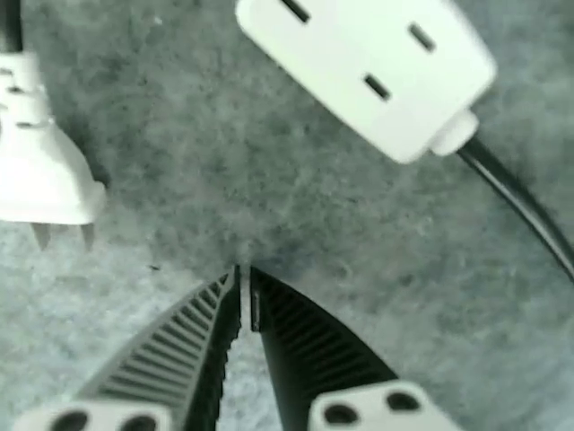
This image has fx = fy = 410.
So how far is the loose white plug at pixel [39, 171] from the white outlet socket at pixel [367, 62] (millimetres)?

approximately 70 mm

For this image, determine the depth of the loose white plug at pixel [39, 171]. I need it in millimetres.

approximately 86 mm

From where this photo was taken, how far away is the white outlet socket at pixel [367, 62] (millimetres)?

approximately 75 mm

Point [306, 330]: less than 70 mm from camera?

no

